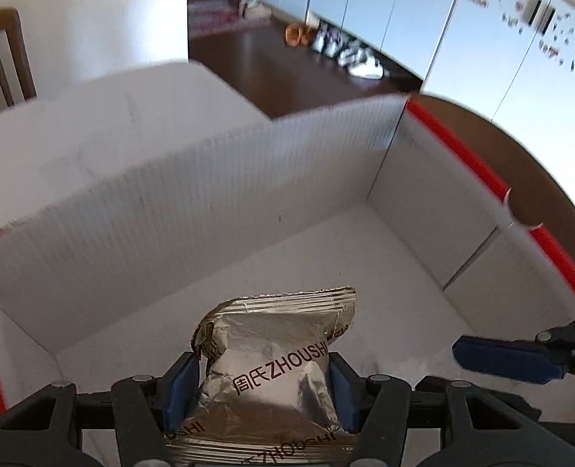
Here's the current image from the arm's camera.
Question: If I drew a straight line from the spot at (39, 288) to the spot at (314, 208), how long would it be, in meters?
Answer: 0.192 m

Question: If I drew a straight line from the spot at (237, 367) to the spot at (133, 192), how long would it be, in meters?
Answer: 0.097 m

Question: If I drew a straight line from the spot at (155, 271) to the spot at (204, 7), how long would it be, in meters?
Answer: 2.884 m

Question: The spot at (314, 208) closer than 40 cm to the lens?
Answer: yep

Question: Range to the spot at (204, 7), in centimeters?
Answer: 241.9 cm

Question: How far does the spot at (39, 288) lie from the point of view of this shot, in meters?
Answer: 0.159 m

